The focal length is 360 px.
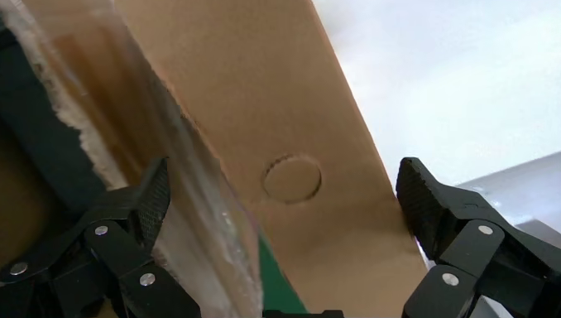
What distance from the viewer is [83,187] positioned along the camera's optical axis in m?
0.436

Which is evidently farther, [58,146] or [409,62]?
[58,146]

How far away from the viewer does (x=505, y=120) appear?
0.371 m

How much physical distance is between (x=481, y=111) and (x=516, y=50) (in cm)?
6.1

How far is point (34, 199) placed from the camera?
16.61 inches

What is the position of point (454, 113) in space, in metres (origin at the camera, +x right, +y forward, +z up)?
(0.168, 0.359, 0.044)

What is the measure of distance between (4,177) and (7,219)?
4.9 cm

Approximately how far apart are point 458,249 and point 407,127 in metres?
0.276

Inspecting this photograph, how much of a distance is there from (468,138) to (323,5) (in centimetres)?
20.5

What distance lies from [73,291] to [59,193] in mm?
408

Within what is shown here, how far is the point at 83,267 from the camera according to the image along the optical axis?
95 millimetres

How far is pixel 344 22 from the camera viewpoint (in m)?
0.300

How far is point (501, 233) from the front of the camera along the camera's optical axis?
0.108 metres

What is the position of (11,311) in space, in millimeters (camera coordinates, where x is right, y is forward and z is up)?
(-61, 77, -35)

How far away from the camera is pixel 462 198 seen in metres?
0.126

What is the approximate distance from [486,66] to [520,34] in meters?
0.036

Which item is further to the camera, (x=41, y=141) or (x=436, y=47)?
(x=41, y=141)

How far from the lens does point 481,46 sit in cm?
32.8

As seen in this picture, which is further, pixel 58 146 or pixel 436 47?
pixel 58 146

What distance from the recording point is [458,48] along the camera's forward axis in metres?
0.325

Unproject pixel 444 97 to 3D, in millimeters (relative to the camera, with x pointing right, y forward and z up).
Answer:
(154, 348, 58)
